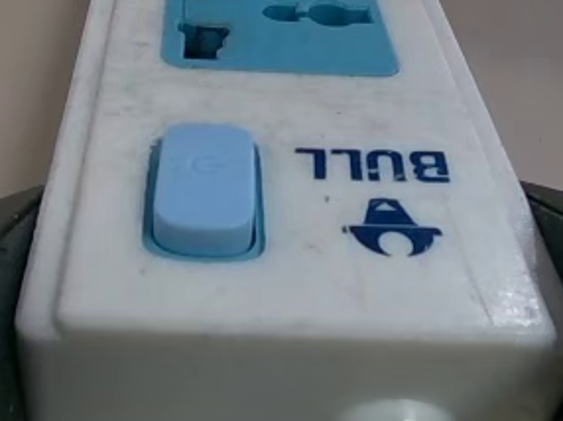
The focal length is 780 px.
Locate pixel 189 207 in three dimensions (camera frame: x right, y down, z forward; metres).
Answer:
(-0.009, 0.000, 0.077)

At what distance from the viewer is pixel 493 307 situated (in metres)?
0.078

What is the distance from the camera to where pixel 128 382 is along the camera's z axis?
76mm

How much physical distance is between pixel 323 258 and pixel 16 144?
74 millimetres

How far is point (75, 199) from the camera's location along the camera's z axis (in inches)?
3.22

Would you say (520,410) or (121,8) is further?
(121,8)

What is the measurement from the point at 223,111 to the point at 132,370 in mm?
35

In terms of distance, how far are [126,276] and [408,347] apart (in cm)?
2.8

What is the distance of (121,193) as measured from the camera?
0.083m

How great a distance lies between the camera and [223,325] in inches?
2.89

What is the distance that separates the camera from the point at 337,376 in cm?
7.8

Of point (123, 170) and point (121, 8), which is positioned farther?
point (121, 8)

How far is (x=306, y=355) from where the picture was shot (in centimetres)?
7.5

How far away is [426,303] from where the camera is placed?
0.254ft

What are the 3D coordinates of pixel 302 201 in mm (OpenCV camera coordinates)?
(2, -1, 85)

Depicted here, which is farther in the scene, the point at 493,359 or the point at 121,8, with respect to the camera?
the point at 121,8

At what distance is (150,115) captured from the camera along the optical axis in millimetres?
93

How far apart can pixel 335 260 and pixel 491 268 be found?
0.016m

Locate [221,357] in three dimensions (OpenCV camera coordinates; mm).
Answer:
(-6, 14, 75)

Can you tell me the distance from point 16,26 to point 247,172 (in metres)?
0.095
